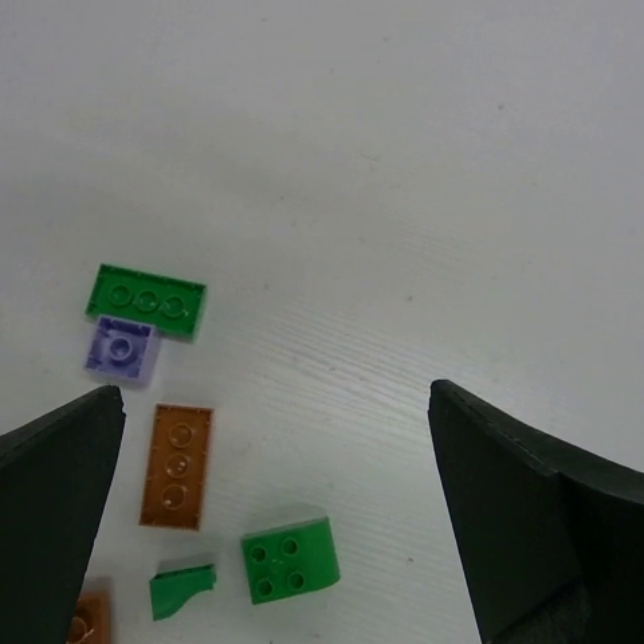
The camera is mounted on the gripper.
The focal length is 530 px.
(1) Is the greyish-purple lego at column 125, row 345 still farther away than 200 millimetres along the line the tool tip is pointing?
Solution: no
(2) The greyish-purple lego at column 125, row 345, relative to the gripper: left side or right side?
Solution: Should be left.
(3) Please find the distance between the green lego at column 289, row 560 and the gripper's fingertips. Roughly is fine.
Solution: Roughly 0.15 metres.
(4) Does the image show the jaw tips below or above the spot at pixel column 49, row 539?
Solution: The jaw tips appear above the spot at pixel column 49, row 539 in the image.
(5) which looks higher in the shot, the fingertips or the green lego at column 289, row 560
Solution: In the shot, the fingertips appear higher than the green lego at column 289, row 560.
